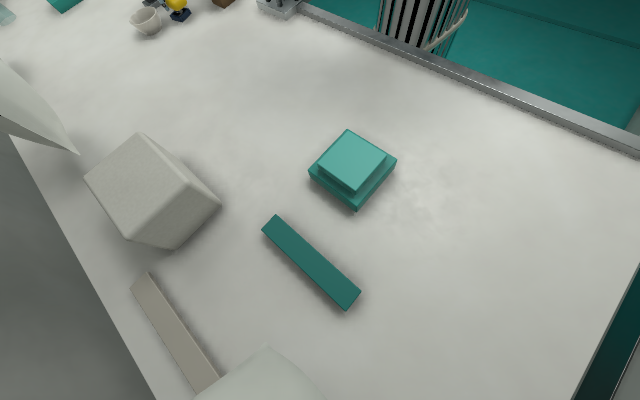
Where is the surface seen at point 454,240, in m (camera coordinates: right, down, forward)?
(0.227, 0.068, 0.380)

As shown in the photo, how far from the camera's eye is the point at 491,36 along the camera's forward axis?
1660 millimetres

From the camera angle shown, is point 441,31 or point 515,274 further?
point 441,31

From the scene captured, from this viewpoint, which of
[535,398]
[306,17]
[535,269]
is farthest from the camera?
[306,17]

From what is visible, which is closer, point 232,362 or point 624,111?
point 232,362

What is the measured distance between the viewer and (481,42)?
1.652 metres

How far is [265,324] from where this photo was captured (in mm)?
372

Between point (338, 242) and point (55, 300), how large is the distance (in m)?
1.194

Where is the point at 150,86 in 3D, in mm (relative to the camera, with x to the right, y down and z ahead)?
(-481, -322, 637)

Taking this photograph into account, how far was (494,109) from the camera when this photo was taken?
1.509 feet

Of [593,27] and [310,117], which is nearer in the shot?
[310,117]

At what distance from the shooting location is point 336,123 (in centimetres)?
50.1

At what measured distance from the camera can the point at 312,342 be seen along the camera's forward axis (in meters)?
0.354

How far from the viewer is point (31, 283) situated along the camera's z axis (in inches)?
33.59

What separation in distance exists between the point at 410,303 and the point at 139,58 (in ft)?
3.222

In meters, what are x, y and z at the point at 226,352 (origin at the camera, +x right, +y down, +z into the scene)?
(-0.152, 0.248, 0.365)

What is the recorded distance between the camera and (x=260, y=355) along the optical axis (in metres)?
0.237

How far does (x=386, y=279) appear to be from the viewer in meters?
0.372

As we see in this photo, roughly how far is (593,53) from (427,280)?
2.269m

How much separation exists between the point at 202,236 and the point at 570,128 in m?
0.732

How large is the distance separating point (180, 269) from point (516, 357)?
558mm

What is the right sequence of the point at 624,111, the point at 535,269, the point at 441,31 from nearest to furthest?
the point at 535,269
the point at 441,31
the point at 624,111

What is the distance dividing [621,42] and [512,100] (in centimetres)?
208.2
